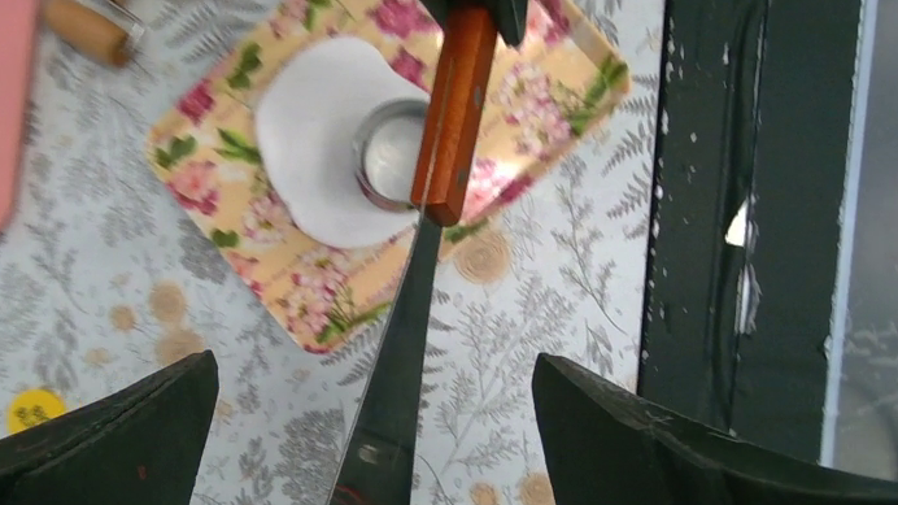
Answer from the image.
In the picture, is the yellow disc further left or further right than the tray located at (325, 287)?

Left

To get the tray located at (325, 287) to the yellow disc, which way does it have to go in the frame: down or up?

Down

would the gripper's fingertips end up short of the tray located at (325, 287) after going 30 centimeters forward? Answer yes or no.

No

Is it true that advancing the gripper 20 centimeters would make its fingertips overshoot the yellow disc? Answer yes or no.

Yes

